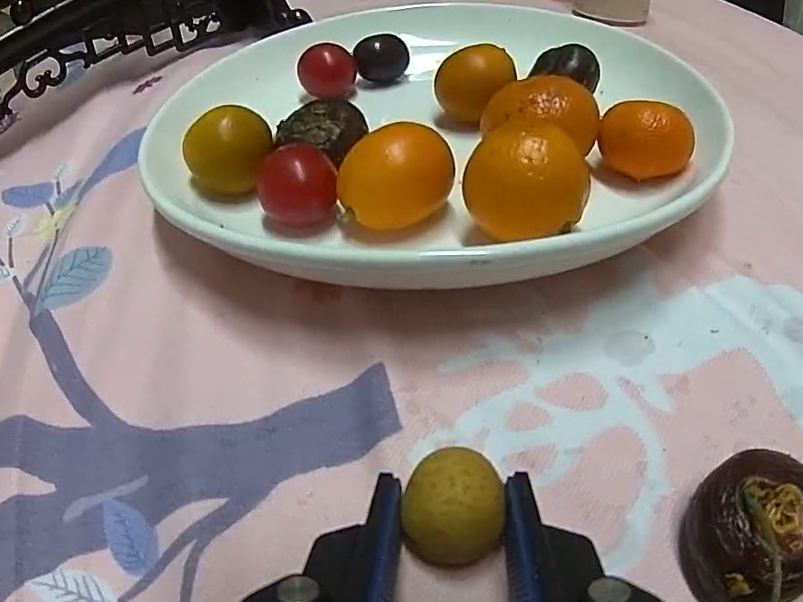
Input: To make the red tomato at (299, 176) bump the small yellow fruit at (452, 505) by a sideways shove, should the shove go rightward or leftward, as the camera sees it?
Output: Rightward
Input: If a divider is placed between the small yellow fruit at (452, 505) and the red tomato at (299, 176), on which side of it in the image does the red tomato at (299, 176) end up, right or left?
Output: Left
Input: When painting this scene from back to front, would the red tomato at (299, 176) be painted before the small yellow fruit at (452, 505)?
Output: Yes
